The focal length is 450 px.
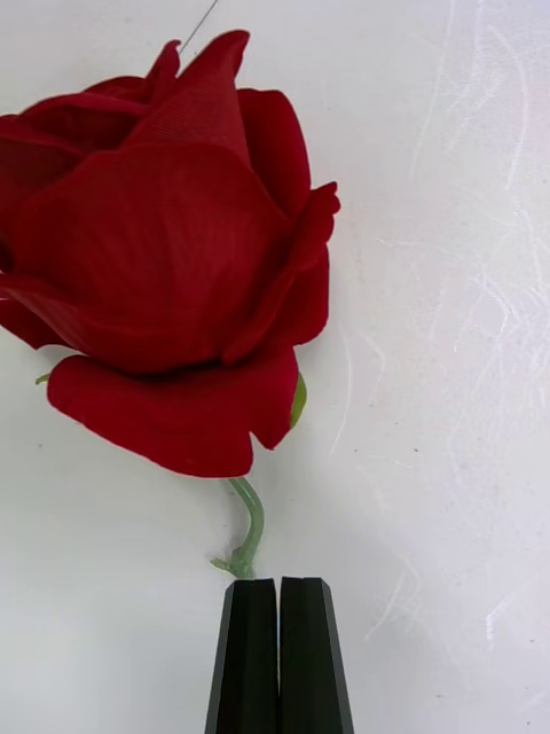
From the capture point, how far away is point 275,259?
8.7 cm

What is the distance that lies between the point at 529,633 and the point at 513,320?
0.113 meters

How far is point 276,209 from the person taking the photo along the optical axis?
83mm

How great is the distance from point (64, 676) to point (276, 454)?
128 millimetres

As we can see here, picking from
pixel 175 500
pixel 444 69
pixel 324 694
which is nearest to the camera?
pixel 324 694

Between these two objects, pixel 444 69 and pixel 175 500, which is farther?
pixel 175 500

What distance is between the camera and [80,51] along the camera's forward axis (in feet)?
0.394

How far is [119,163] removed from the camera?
6.4 centimetres

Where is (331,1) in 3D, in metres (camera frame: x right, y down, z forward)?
(0.016, -0.094, 0.114)

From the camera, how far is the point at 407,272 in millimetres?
129

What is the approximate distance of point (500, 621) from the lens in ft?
0.514

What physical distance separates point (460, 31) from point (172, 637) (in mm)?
212

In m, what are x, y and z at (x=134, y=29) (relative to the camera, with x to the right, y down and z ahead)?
(-0.036, -0.090, 0.118)

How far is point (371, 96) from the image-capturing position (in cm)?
11.8

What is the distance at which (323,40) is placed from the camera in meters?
0.116

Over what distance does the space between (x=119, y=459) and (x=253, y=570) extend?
0.061 m

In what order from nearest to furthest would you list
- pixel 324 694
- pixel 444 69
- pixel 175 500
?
pixel 324 694 < pixel 444 69 < pixel 175 500

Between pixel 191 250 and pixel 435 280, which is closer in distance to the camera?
pixel 191 250

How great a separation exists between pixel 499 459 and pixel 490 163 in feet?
0.288

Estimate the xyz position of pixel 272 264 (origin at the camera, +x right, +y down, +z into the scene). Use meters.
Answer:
(0.001, -0.020, 0.087)

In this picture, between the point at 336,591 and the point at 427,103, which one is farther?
the point at 336,591

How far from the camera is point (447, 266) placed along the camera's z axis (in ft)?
0.420

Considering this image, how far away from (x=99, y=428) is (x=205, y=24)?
10.8 centimetres
